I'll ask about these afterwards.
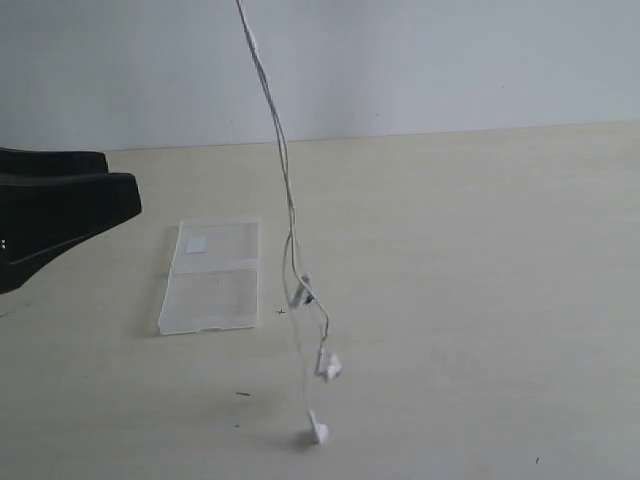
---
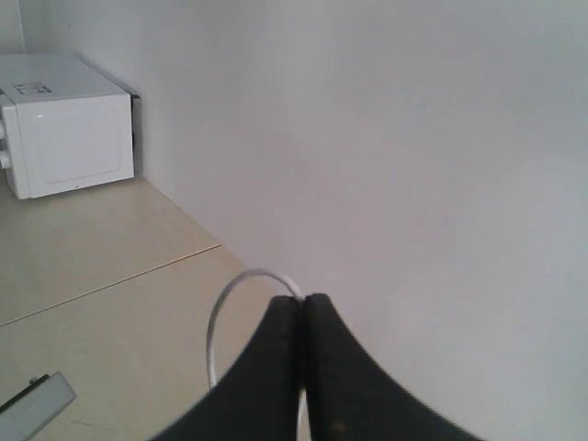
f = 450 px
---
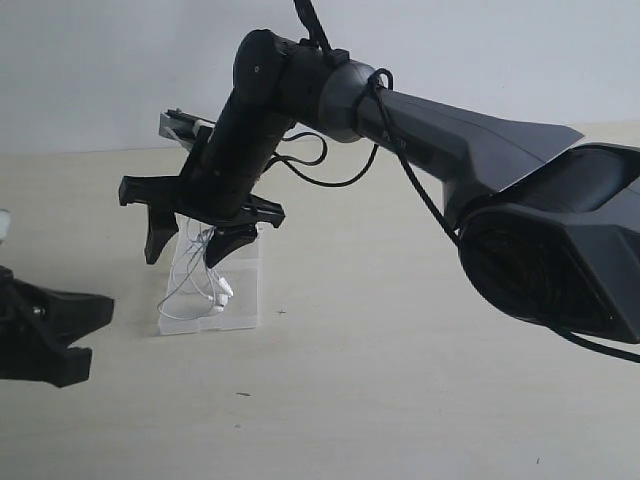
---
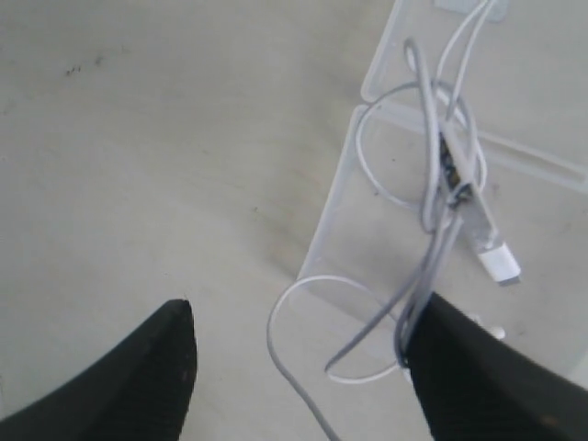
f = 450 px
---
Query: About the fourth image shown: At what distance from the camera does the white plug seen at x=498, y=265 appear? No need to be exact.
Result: 0.17 m.
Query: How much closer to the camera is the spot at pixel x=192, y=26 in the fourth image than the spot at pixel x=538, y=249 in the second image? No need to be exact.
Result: 0.30 m.
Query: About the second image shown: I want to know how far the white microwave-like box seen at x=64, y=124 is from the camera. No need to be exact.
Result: 1.09 m.
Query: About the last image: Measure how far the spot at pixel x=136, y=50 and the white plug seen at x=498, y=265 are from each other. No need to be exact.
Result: 0.21 m.
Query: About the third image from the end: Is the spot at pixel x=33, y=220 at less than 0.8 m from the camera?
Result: No.
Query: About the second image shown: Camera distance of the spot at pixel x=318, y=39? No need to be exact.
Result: 0.68 m.
